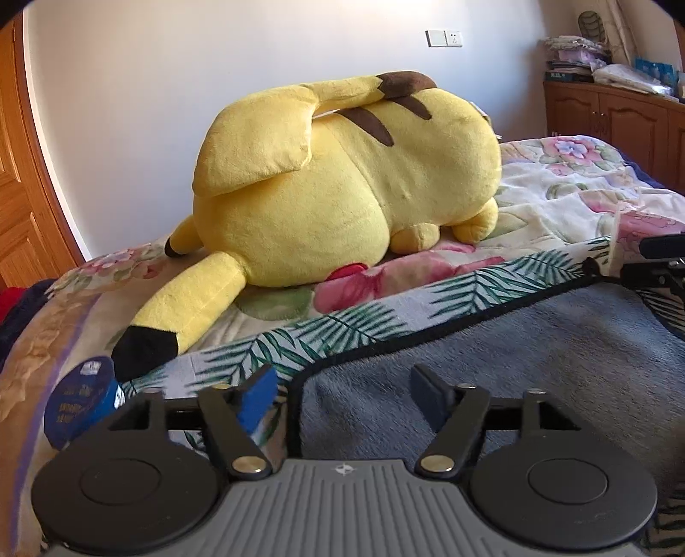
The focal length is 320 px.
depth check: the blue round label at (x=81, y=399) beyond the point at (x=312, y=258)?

no

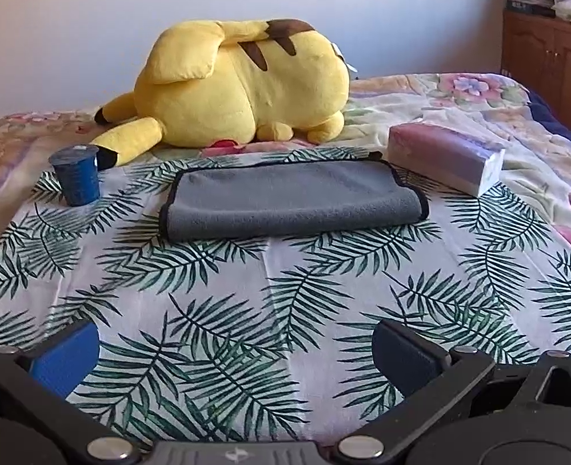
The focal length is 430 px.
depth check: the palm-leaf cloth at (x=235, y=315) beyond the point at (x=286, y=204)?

no

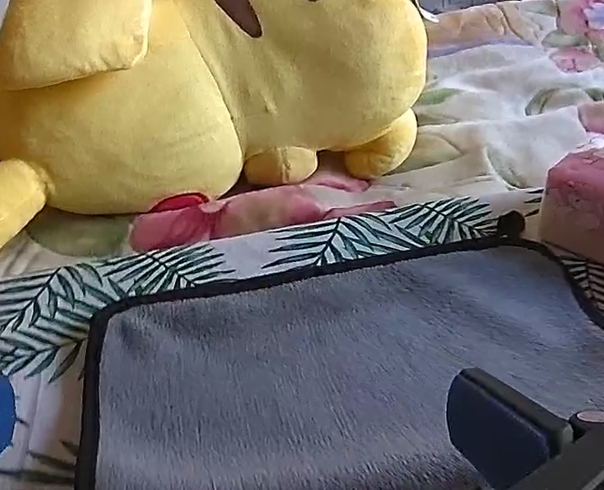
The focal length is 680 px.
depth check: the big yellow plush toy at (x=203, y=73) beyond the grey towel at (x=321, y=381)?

yes

